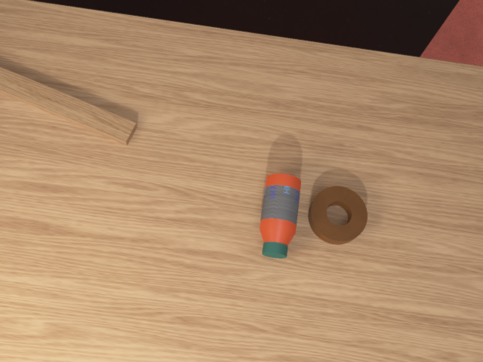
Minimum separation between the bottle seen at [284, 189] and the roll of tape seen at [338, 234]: 16 millimeters
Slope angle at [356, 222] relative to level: 0 deg
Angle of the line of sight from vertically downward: 20 deg
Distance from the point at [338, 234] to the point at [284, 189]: 88 millimeters
